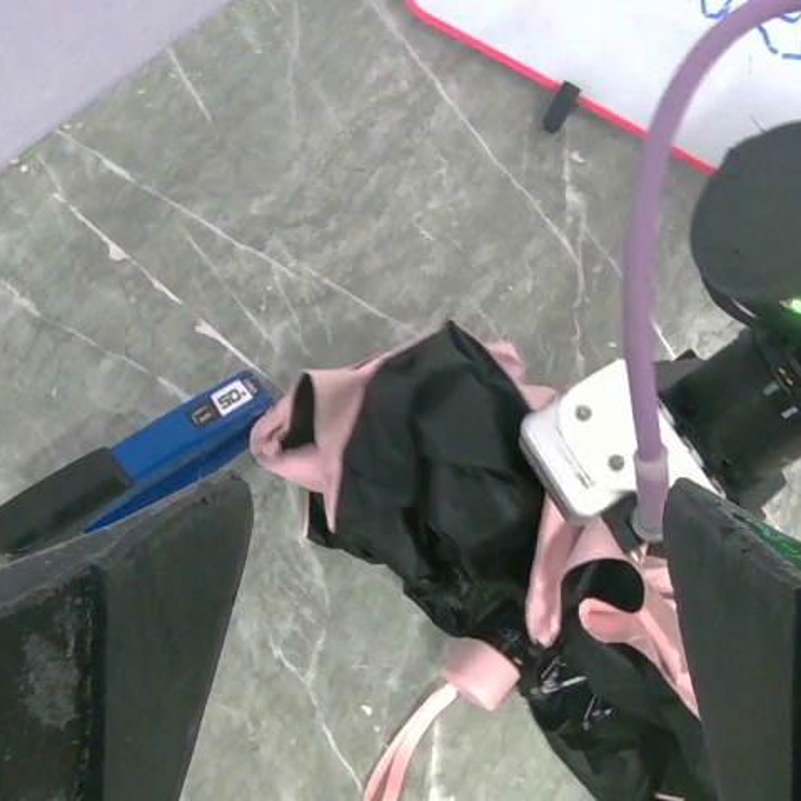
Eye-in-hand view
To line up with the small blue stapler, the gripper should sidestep left.
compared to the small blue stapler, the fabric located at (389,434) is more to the right in this shot.
